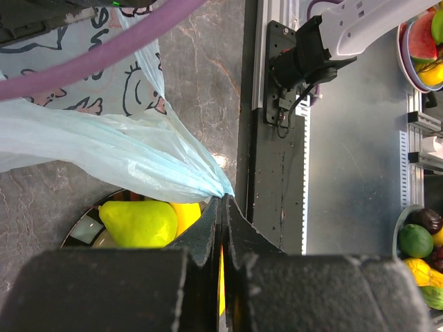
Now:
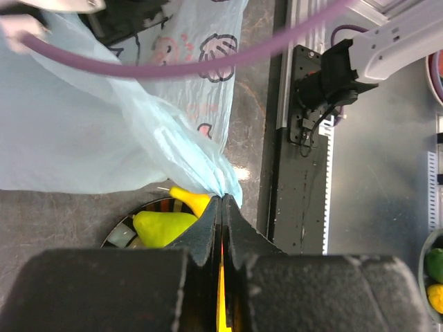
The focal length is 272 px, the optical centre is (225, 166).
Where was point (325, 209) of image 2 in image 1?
[304, 191]
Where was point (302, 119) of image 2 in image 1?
[278, 99]
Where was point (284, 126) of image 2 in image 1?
[260, 106]
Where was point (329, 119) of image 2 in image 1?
[306, 99]
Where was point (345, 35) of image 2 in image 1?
[319, 9]
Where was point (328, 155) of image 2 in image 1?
[305, 136]
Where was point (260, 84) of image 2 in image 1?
[233, 62]
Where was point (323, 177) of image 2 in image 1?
[301, 158]
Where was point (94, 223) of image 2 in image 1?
[54, 217]
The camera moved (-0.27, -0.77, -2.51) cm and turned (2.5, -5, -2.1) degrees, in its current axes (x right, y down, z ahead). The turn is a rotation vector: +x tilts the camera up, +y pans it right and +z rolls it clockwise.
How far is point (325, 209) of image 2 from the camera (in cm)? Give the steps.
Match in image 1: (304, 191)
Lens distortion: small
With the camera's turn undone = (304, 191) rotated by (-2.5, 5, 2.1) degrees = (330, 207)
Shift in x = 330 - 325 = 5 px, too small to triangulate
Depth ≈ 52.5 cm
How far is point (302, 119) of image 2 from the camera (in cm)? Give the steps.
Match in image 1: (278, 99)
Lens distortion: small
With the camera's turn undone = (278, 99) rotated by (-2.5, 5, 2.1) degrees = (305, 113)
Shift in y = 113 - 119 = -6 px, too small to triangulate
Depth ≈ 50.5 cm
